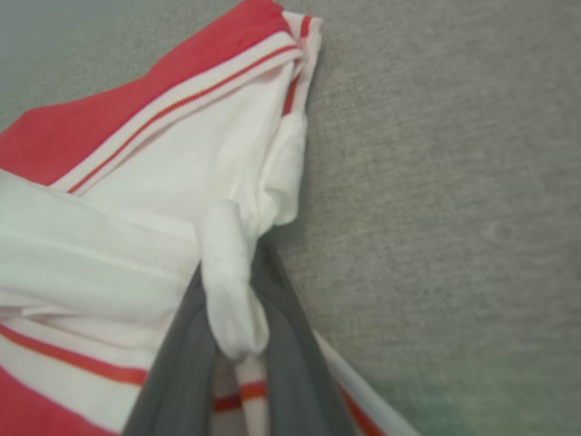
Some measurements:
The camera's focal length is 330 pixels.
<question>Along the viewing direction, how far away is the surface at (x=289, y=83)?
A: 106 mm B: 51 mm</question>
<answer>A: 106 mm</answer>
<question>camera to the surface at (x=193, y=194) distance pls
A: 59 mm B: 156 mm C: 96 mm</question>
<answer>C: 96 mm</answer>
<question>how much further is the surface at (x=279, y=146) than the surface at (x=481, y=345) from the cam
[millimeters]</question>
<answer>21 mm</answer>
